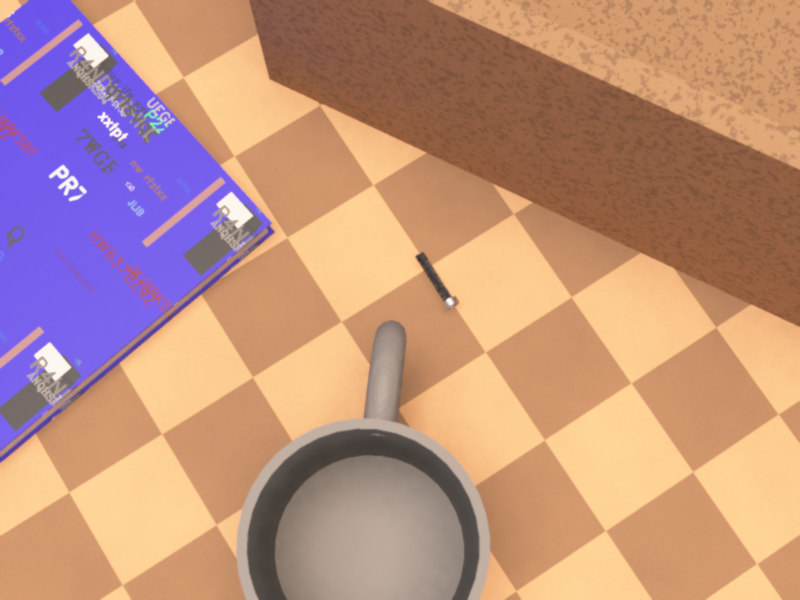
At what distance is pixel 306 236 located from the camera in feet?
1.453

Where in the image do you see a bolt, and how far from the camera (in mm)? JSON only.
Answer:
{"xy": [437, 282], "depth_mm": 434}

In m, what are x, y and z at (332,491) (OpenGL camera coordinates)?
(-0.024, -0.067, -0.418)

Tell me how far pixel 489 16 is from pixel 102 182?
172mm

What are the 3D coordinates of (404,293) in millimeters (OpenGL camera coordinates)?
(2, 2, -438)

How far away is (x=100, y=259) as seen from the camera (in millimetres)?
427

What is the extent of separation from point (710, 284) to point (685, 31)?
0.329ft

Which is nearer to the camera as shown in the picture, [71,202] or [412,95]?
[412,95]

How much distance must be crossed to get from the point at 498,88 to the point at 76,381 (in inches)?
7.08

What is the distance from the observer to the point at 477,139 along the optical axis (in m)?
0.413

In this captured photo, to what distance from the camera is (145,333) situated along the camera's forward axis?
431 millimetres

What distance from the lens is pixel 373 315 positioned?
436 mm

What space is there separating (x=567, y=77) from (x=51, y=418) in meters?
0.221

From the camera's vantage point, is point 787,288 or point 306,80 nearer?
point 787,288

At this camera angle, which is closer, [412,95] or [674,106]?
[674,106]

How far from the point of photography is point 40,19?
1.472 ft

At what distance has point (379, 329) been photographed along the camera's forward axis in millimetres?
372

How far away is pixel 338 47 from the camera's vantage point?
1.297 ft
